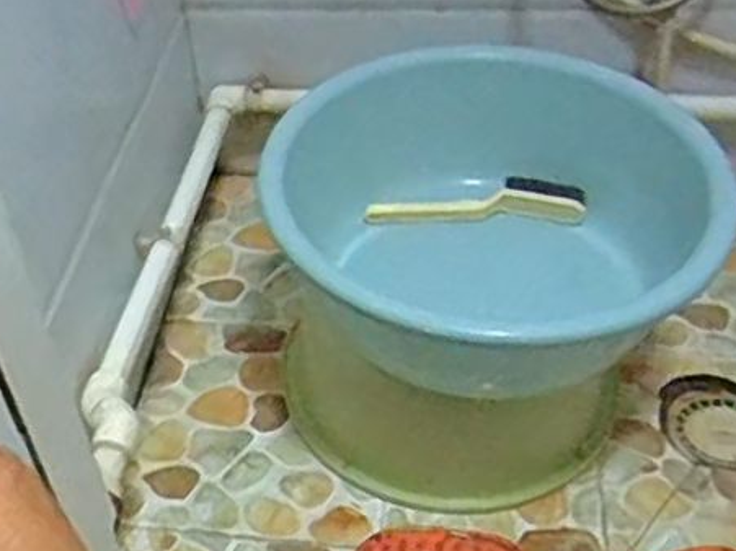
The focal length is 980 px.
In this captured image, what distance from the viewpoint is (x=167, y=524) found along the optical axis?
1025mm

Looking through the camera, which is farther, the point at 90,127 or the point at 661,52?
the point at 661,52

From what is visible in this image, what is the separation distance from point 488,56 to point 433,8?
19.8 cm

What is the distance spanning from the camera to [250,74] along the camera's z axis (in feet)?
4.288

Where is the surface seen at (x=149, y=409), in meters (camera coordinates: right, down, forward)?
(-0.253, 0.156, 1.115)

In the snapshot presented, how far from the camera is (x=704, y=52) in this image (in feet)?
4.113

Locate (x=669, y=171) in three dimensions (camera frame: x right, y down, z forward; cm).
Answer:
(31.5, -11.0, 106.6)

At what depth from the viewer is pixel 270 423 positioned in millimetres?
1099

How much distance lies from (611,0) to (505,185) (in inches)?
10.55

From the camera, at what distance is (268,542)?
99.4 centimetres

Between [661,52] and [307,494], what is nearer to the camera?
[307,494]

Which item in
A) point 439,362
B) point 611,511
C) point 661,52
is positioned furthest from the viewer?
point 661,52

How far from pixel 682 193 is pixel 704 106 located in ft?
1.084

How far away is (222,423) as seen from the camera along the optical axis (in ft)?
3.585

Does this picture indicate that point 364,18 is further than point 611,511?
Yes

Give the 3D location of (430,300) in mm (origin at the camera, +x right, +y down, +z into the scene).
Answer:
(66, 27, 1079)

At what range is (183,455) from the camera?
1.069m

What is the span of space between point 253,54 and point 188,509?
605mm

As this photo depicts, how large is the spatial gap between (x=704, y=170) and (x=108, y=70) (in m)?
0.602

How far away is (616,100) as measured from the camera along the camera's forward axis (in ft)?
3.453

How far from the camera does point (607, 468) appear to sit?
3.508 feet

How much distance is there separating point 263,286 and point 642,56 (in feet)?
1.829

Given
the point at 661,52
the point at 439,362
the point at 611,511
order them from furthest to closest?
the point at 661,52
the point at 611,511
the point at 439,362
